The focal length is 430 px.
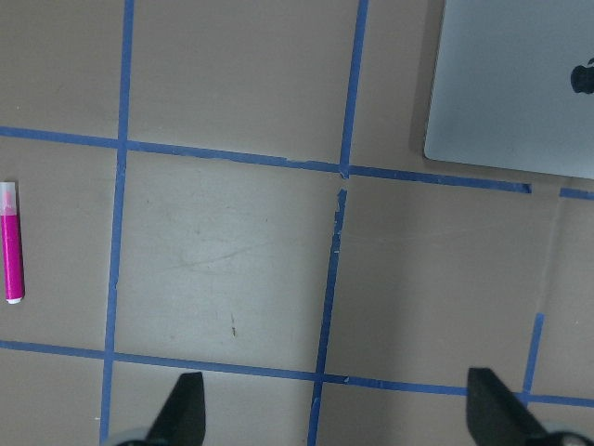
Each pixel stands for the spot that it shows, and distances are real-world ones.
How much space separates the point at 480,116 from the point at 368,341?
10.75 inches

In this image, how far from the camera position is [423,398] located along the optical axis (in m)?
0.499

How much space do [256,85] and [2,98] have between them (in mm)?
270

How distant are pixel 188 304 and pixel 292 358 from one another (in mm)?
133

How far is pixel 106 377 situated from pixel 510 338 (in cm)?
46.6

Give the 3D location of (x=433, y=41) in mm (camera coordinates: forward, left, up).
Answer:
(447, -138, 188)

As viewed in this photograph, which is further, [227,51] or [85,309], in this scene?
[85,309]

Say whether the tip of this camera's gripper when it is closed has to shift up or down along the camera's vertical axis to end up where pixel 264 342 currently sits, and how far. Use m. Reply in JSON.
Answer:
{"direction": "down", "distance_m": 0.078}

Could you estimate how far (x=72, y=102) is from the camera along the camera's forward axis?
45.4 centimetres

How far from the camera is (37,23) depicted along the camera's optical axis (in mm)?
443

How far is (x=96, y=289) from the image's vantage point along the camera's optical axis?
0.480m

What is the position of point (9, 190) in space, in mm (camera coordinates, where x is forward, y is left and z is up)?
(462, 315, 34)

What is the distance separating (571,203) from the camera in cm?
47.0

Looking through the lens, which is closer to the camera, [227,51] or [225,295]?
[227,51]

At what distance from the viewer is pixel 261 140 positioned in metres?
0.460

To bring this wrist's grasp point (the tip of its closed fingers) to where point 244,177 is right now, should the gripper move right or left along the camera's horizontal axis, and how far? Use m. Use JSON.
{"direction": "left", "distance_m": 0.073}

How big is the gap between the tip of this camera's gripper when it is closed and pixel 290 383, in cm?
35.9

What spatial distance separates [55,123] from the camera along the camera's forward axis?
45.6 cm

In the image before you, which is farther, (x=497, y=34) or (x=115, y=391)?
(x=115, y=391)

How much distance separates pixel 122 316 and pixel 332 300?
238 mm

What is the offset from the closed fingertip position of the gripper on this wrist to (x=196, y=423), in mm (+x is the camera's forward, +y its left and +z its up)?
(-26, 45, -4)

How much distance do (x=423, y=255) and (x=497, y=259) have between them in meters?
0.082

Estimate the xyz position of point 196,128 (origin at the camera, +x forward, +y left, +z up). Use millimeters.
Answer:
(458, 112, 100)

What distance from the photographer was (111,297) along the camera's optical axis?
482mm

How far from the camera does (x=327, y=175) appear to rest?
46.4 centimetres
